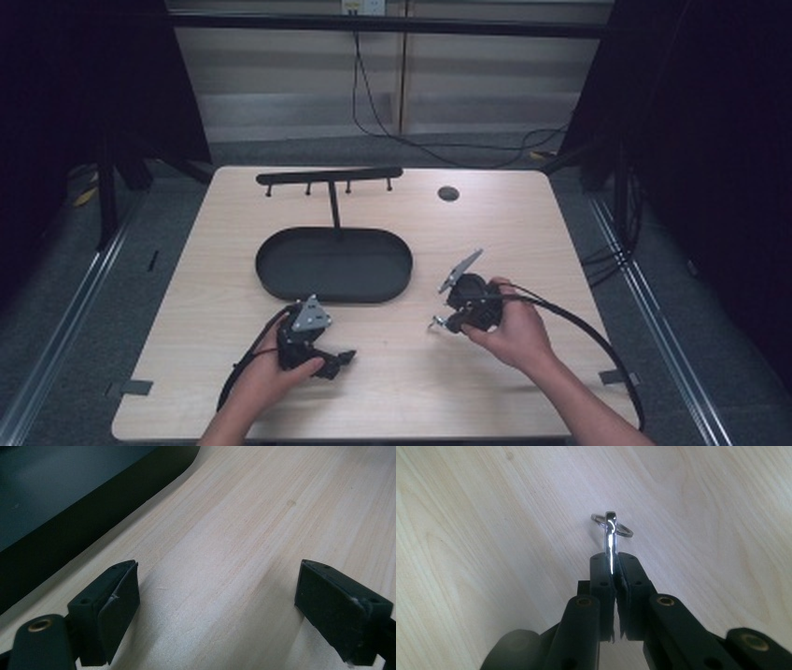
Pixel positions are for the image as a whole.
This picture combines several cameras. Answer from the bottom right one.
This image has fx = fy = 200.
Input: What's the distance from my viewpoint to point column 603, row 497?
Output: Point column 603, row 497 sits about 6 in away.
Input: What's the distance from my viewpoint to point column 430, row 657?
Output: Point column 430, row 657 sits about 6 in away.
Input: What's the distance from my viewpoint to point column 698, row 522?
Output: Point column 698, row 522 sits about 6 in away.
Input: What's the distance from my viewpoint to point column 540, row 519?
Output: Point column 540, row 519 sits about 6 in away.
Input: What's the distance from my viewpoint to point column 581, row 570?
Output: Point column 581, row 570 sits about 6 in away.
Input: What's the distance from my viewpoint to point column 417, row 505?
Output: Point column 417, row 505 sits about 6 in away.
